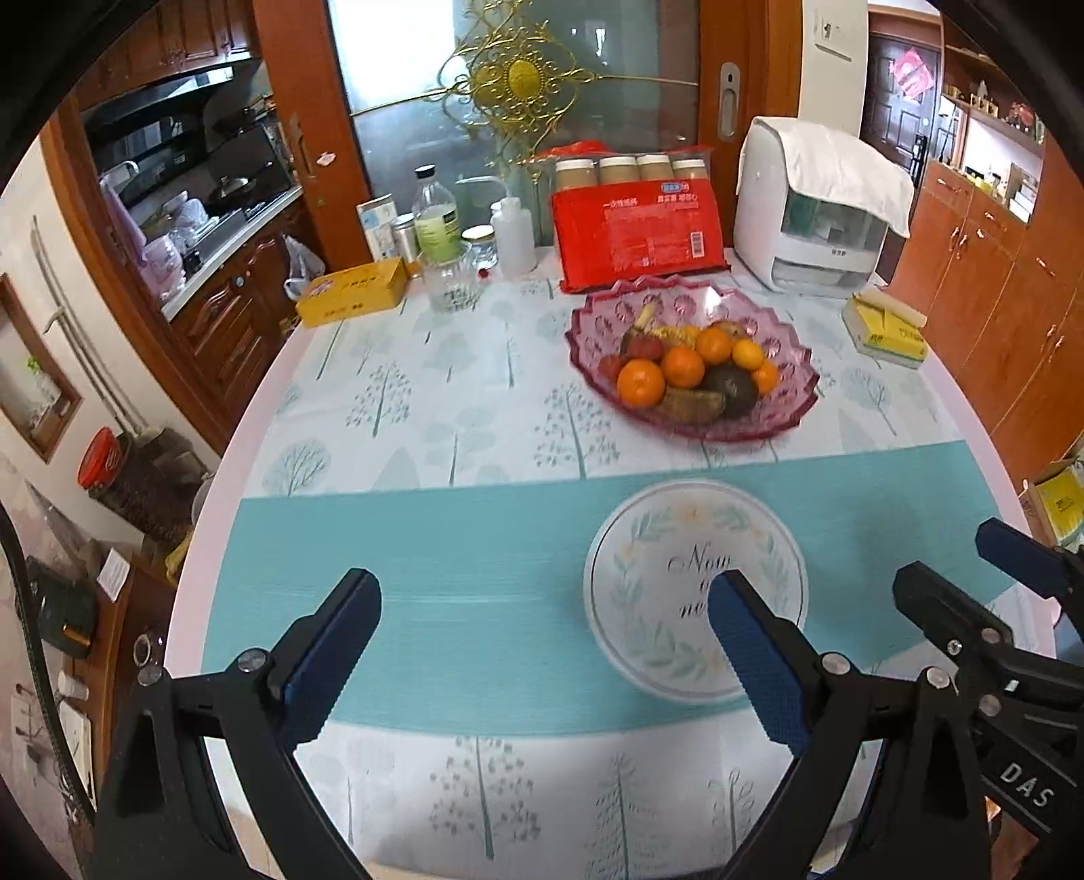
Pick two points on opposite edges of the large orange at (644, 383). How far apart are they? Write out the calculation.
Physical span ~ 4.7 cm
Edge pixels: (616, 383), (665, 383)
Span in the image = 665 - 616 = 49 px
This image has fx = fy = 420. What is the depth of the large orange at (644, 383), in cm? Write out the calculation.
Depth = focal length * physical span / span in the image = 420 * 4.7 / 49 = 40.3 cm
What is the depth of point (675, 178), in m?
0.514
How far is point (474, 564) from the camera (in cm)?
35.1
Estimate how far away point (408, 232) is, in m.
0.601
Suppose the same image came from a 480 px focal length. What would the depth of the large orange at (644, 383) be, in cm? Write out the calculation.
Depth = focal length * physical span / span in the image = 480 * 4.7 / 49 = 46.0 cm
